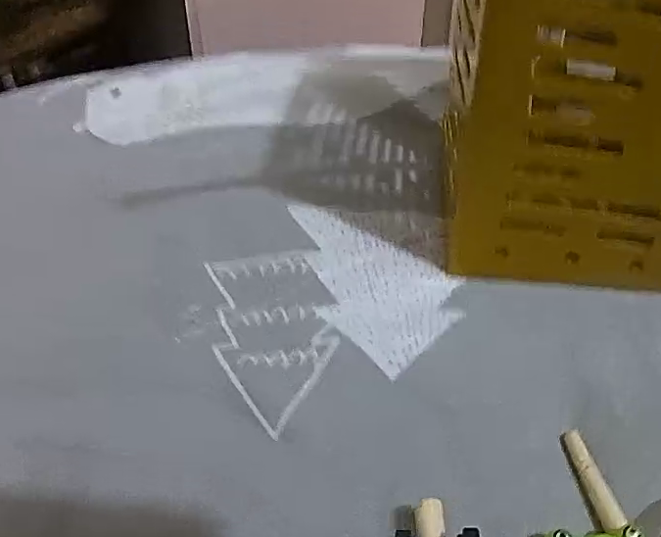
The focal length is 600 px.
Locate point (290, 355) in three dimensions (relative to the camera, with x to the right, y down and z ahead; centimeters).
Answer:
(-1.1, 2.3, 16.6)

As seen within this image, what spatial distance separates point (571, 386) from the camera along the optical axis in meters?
0.155

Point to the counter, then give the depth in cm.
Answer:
[41, 364], 16.9 cm

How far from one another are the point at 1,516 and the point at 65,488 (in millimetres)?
21

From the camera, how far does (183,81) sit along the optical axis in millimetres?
278

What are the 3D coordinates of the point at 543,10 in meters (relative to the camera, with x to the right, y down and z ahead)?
(0.046, -0.063, 0.127)

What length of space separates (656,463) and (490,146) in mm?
96

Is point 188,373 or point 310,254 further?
point 310,254

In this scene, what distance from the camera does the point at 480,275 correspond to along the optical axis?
188mm

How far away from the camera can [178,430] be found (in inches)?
5.94

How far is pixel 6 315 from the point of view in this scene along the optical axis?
7.29 inches

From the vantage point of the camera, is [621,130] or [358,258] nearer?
[621,130]

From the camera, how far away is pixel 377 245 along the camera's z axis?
19.8 cm

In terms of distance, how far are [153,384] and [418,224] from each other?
0.101 meters

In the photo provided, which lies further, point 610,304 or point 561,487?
point 610,304

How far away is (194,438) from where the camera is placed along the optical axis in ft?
0.488

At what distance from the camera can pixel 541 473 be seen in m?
0.136

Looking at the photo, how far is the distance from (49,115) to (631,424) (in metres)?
0.285
